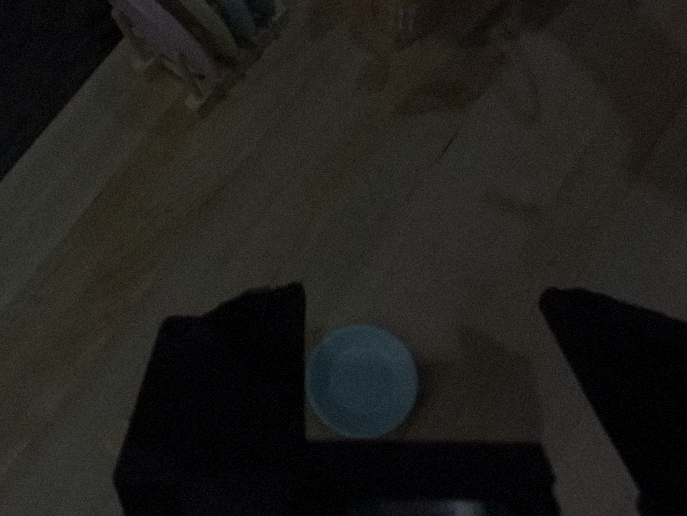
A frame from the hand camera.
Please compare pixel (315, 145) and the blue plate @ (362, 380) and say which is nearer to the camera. the blue plate @ (362, 380)
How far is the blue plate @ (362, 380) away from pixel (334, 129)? 20.9 centimetres
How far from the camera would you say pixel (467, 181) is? 42.4 centimetres
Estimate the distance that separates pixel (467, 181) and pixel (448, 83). 9.1 centimetres
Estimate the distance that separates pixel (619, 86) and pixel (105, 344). 46.2 centimetres
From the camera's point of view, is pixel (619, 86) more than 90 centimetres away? no
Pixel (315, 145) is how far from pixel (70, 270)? 22.9 centimetres
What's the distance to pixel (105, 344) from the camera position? 39.7 centimetres
